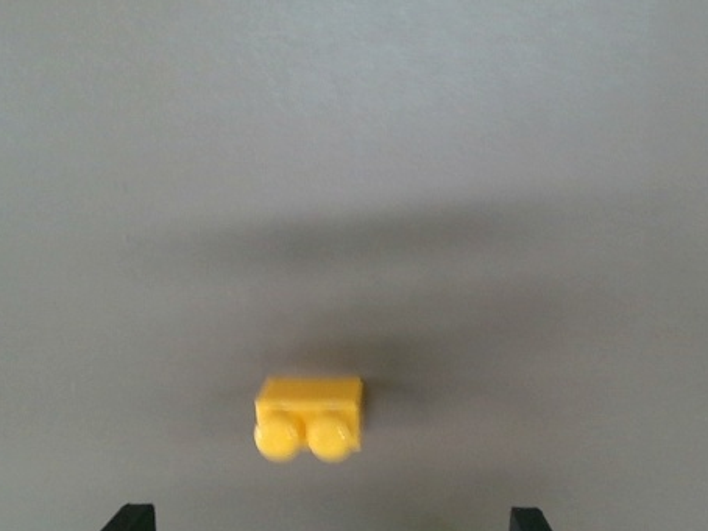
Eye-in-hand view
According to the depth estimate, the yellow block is 36.4 cm from the camera.
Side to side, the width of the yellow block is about 6.5 cm.
